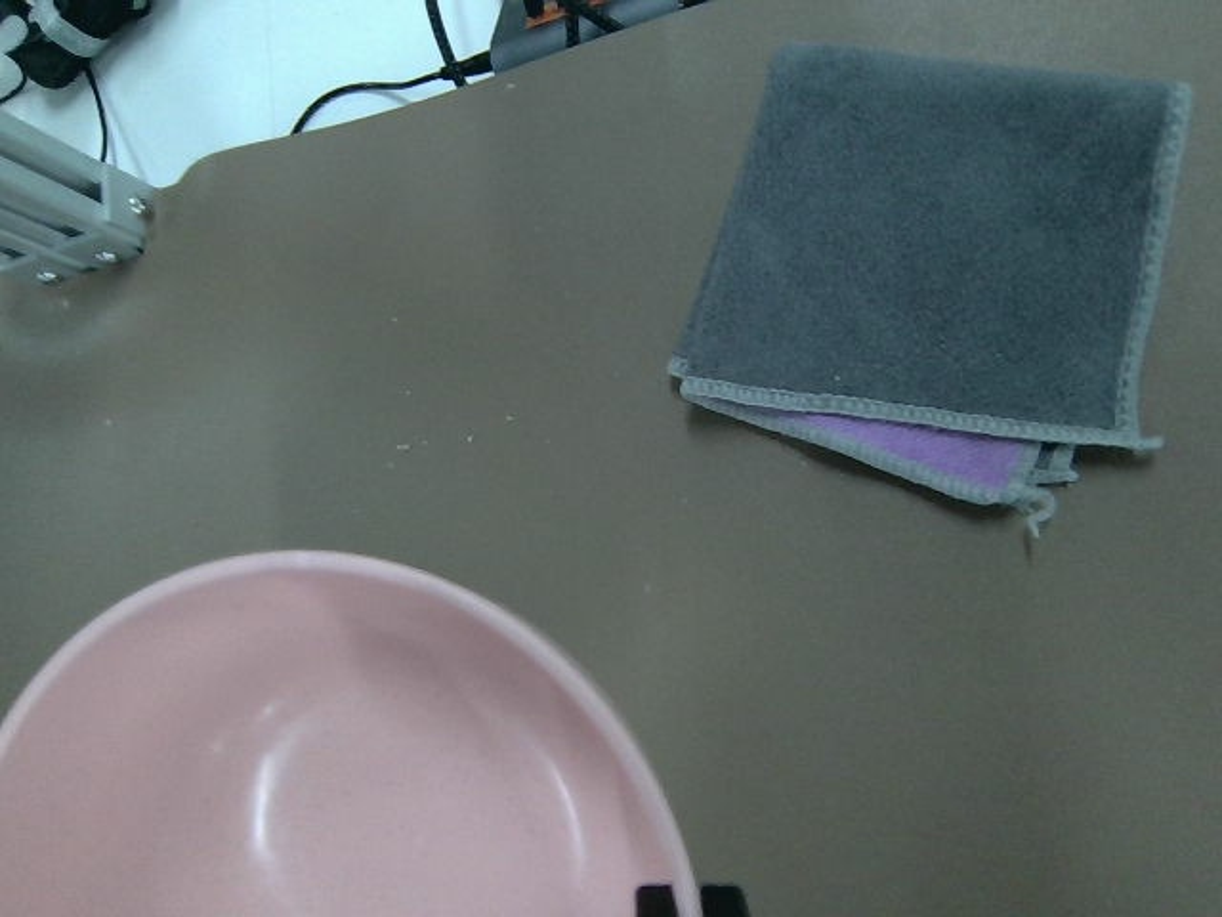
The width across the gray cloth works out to 12.5 cm.
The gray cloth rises 1.7 cm from the table.
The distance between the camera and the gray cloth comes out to 26.4 cm.
